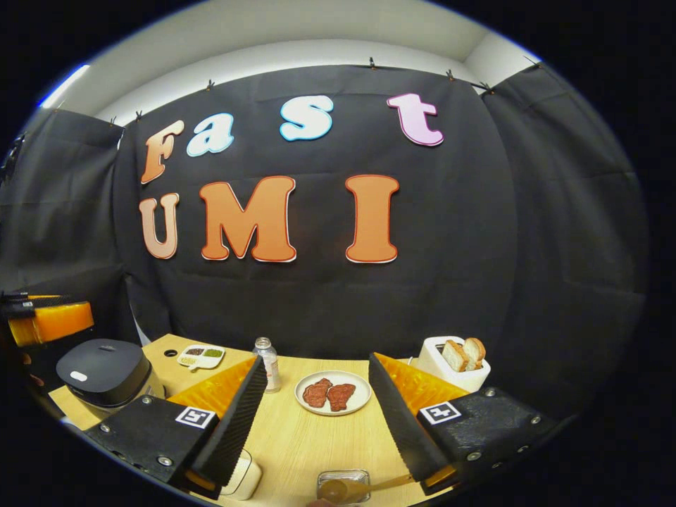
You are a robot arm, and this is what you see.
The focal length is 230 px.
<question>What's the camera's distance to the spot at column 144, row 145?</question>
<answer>660 millimetres</answer>
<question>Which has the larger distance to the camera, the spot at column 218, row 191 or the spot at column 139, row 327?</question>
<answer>The spot at column 139, row 327</answer>
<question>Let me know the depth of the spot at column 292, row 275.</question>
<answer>728 millimetres</answer>
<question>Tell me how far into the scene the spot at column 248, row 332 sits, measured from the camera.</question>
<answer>767 millimetres</answer>
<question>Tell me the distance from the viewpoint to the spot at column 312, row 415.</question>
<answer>406 millimetres</answer>
